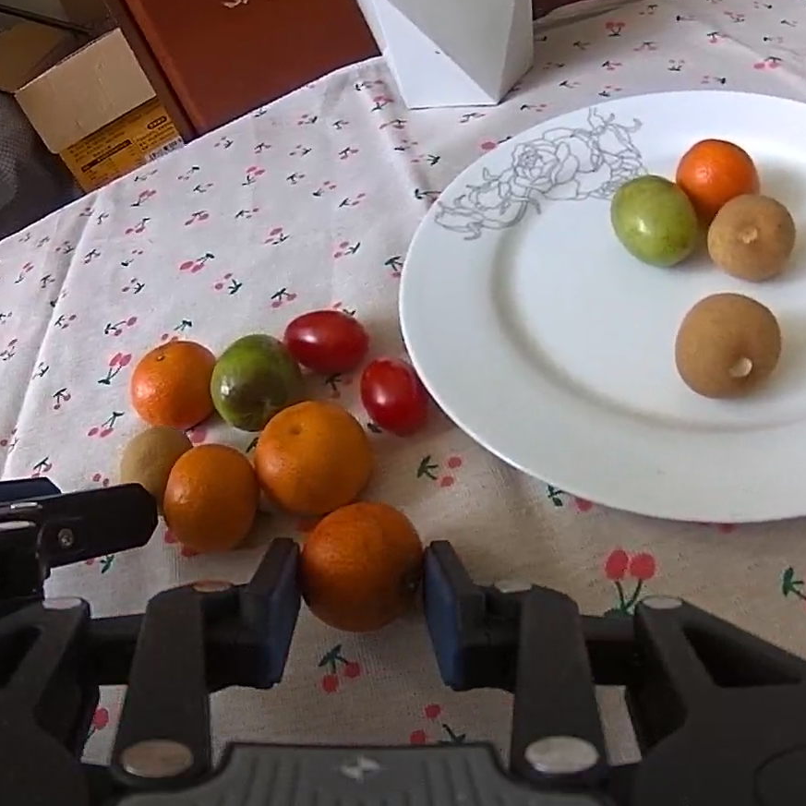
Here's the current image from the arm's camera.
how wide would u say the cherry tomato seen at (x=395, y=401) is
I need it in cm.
1.7cm
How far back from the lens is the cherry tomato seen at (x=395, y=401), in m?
0.198m
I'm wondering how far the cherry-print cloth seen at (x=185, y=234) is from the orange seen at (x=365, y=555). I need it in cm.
25.4cm
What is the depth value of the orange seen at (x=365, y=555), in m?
0.135m
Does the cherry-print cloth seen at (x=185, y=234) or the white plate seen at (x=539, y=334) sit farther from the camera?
the cherry-print cloth
